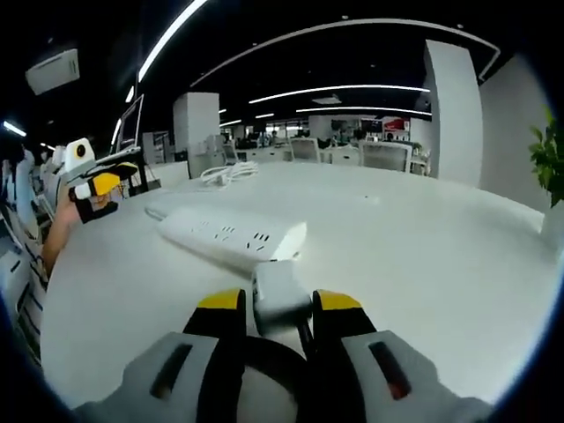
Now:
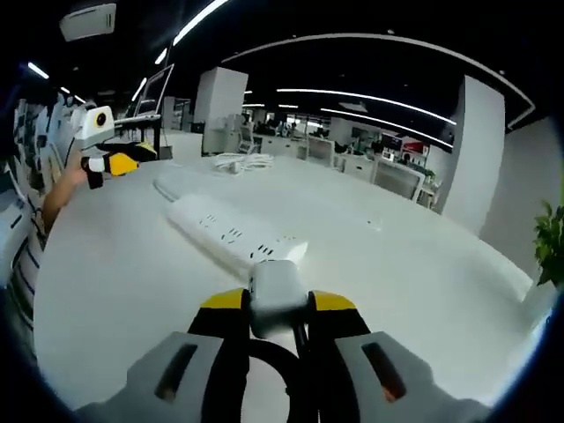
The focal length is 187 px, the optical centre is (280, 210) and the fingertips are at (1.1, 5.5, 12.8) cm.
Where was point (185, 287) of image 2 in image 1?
[185, 294]
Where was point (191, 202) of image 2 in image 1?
[182, 214]
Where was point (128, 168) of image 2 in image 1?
[112, 184]
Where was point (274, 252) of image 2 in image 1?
[271, 237]
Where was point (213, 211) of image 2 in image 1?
[205, 218]
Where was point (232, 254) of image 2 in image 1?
[228, 250]
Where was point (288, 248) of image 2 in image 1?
[285, 230]
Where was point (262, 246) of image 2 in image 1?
[257, 234]
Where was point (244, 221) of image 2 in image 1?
[237, 219]
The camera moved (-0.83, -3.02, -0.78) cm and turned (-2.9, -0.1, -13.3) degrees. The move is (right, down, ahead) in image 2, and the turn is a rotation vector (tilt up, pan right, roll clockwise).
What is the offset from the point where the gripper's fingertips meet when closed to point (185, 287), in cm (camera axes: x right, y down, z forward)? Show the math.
In image 1: (185, 294)
Lens distortion: too large to triangulate
Depth ≈ 16.4 cm
Right of the camera ≈ -9.9 cm
Down from the camera ≈ 8.0 cm
From the fingertips = (right, down, depth) - fingertips = (-9.9, 8.0, 16.4) - (1.1, 5.5, 12.8) = (-11.0, 2.5, 3.6) cm
Between the fingers? no
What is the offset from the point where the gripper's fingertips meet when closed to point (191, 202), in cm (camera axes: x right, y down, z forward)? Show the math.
In image 1: (182, 214)
Lens distortion: too large to triangulate
Depth ≈ 27.2 cm
Right of the camera ≈ -14.1 cm
Down from the camera ≈ -1.4 cm
From the fingertips = (right, down, depth) - fingertips = (-14.1, -1.4, 27.2) - (1.1, 5.5, 12.8) = (-15.2, -6.9, 14.4) cm
Between the fingers? no
